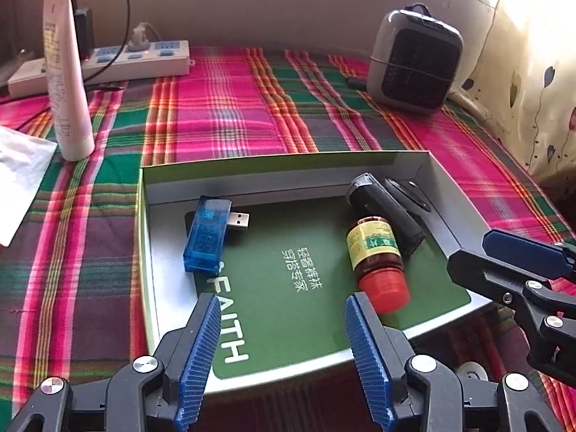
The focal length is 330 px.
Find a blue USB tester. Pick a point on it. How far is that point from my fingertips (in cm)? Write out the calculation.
Where the fingertips would meet: at (280, 301), depth ≈ 13.1 cm
Blue USB tester: at (208, 232), depth ≈ 19.7 cm
Ahead = object depth - fingertip depth = 19.7 - 13.1 = 6.6 cm
Right of the fingertips ≈ -4.4 cm
Down from the fingertips ≈ -2.5 cm
Straight-line distance = √(ahead² + right² + down²) = √(6.6² + (-4.4)² + (-2.5)²) = 8.3 cm
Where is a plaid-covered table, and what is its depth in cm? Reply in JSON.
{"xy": [17, 334], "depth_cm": 13.9}
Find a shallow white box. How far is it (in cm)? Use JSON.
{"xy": [282, 166], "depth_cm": 23.5}
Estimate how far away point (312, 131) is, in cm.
32.5
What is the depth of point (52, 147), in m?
0.241
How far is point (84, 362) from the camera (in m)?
0.142
